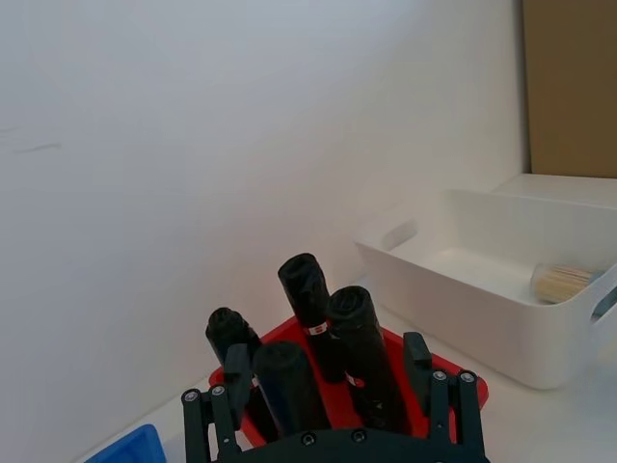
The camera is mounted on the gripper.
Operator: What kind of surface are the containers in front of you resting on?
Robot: They are resting on a plain white surface next to a white wall.
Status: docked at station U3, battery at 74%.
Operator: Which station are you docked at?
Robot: Station U3.
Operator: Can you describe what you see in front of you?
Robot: Between my dark gripper fingers is a red container with several black cylindrical objects standing in it. To the right is a white bin with a bundle of thin, light-coloured sticks inside, and part of a blue object shows at the lower left. A white wall fills much of the background, with a brown panel at the upper right.
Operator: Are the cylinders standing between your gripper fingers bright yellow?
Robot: No, the cylinders between my gripper fingers are black.
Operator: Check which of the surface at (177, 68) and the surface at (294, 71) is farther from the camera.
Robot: The surface at (294, 71)
